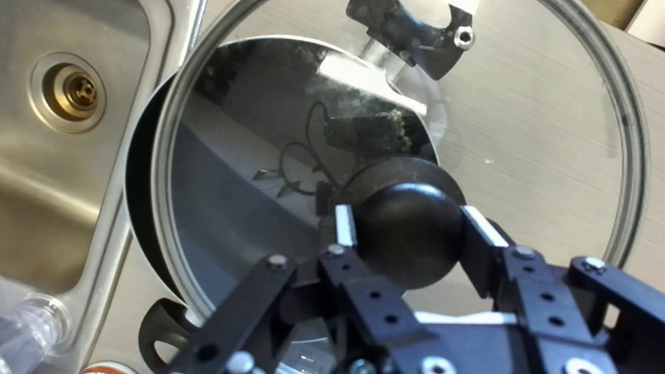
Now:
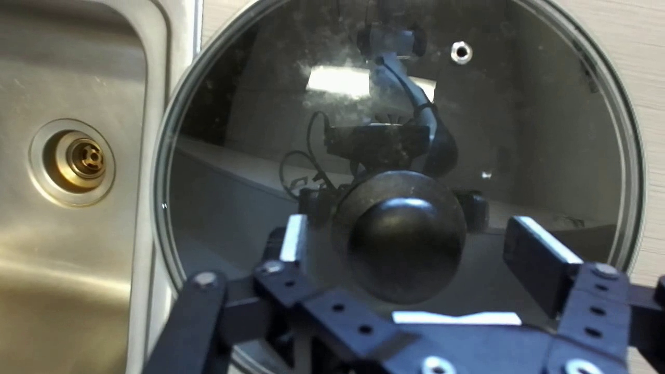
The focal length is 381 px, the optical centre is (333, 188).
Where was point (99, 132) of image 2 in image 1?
[97, 73]
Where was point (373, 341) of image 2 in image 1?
on the gripper
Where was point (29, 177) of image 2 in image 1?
[27, 96]
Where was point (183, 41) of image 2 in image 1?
[183, 36]
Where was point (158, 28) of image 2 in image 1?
[164, 18]
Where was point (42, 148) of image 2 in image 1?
[43, 74]
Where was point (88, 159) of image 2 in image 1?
[82, 91]
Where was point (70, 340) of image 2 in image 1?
[37, 243]
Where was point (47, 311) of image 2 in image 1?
[20, 214]
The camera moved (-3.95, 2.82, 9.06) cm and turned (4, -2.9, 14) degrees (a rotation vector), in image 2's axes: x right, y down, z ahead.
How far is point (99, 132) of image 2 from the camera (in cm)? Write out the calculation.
In image 1: (97, 73)
Lens distortion: small
With the camera's turn undone = (97, 73) rotated by (-4, 2.9, -14) degrees = (109, 159)
Parallax in y = 159 - 132 = 27 px
Pixels from centre = 159 - 188 = -29 px
Depth = (focal length * move down - pixels from centre * move ahead) / parallax = (381 * 2.82 - (-29) * 9.06) / 27 = (1074.42 - (-262.74)) / 27 = 1337.16 / 27 = 49.5 cm
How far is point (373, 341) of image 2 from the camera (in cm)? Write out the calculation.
In image 1: it moves with the camera, so can't triangulate
Depth by eye ≈ 8.1 cm
